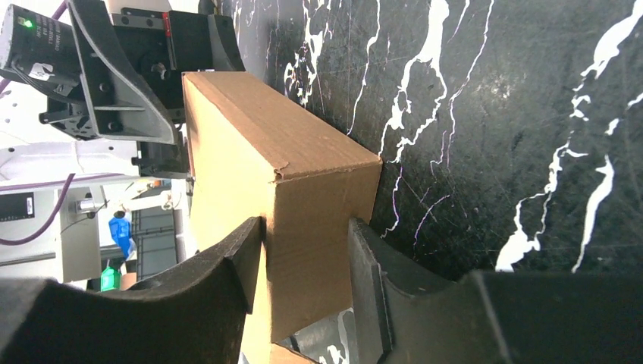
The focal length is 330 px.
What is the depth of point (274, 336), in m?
0.158
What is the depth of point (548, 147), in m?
0.078
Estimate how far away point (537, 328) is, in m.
0.030
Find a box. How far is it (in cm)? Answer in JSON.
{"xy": [282, 170], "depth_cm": 12.3}
